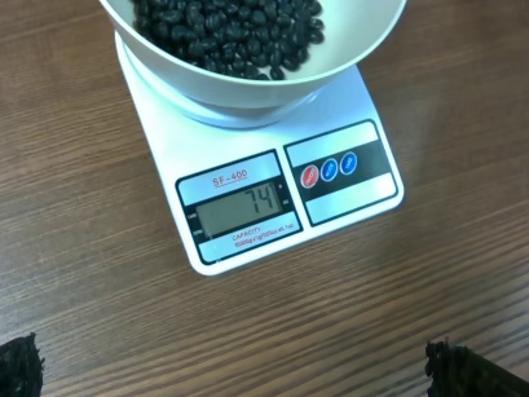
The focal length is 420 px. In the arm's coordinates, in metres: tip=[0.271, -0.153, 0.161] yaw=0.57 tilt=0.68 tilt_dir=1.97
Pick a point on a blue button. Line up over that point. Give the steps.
Blue button: at (347, 166)
Where the gripper would land: (206, 328)
Offset right in the picture ≈ 0.089 m
Offset up in the picture ≈ 0.105 m
Picture right, in the arm's axes = (cos(yaw), sin(yaw)) = (cos(0.57), sin(0.57)) = (0.842, 0.540)
Picture up, in the arm's axes = (-sin(yaw), cos(yaw)) = (-0.540, 0.842)
Move = offset right × picture right + offset up × picture up = 0.089 × (0.842, 0.540) + 0.105 × (-0.540, 0.842) = (0.018, 0.136) m
New position = tip + move = (0.271, -0.153) + (0.018, 0.136) = (0.289, -0.017) m
Distance to move = √(0.018² + 0.136²) = 0.137 m
Lined up before the move (within 0.02 m)? 0.137 ≥ 0.02, so no
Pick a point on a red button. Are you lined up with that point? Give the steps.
Red button: at (312, 176)
Where the gripper would land: (206, 328)
Offset right in the picture ≈ 0.064 m
Offset up in the picture ≈ 0.097 m
Picture right, in the arm's axes = (cos(yaw), sin(yaw)) = (cos(0.57), sin(0.57)) = (0.842, 0.540)
Picture up, in the arm's axes = (-sin(yaw), cos(yaw)) = (-0.540, 0.842)
Move = offset right × picture right + offset up × picture up = 0.064 × (0.842, 0.540) + 0.097 × (-0.540, 0.842) = (0.002, 0.116) m
New position = tip + move = (0.271, -0.153) + (0.002, 0.116) = (0.273, -0.037) m
Distance to move = √(0.002² + 0.116²) = 0.116 m
Lined up (within 0.02 m)? 0.116 ≥ 0.02, so no
